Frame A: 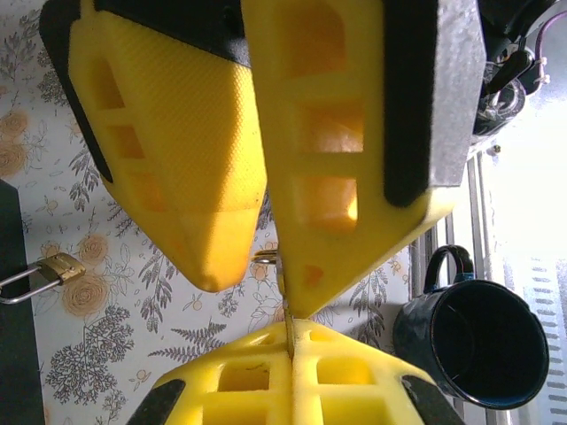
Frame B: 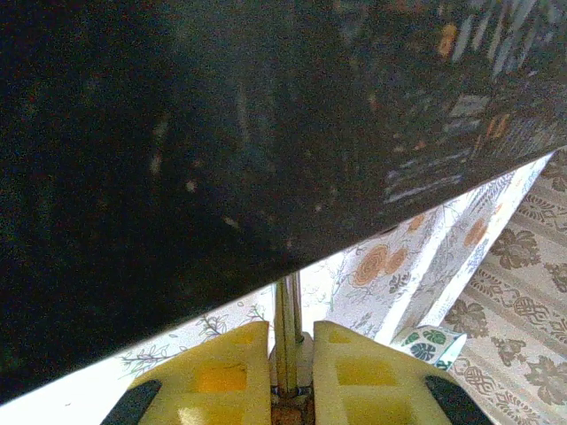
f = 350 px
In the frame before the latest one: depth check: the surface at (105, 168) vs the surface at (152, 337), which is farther the surface at (152, 337)
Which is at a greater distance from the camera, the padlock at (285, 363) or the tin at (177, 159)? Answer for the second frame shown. the padlock
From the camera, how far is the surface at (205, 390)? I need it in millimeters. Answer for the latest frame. approx. 70 mm
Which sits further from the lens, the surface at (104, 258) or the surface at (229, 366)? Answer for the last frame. the surface at (229, 366)
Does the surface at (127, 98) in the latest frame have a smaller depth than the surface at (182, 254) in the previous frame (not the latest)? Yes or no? yes
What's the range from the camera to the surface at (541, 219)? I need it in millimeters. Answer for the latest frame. approx. 530 mm
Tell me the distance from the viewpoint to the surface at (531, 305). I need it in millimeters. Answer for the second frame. approx. 522 mm
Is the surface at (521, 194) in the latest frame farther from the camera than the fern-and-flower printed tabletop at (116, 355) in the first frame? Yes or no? yes
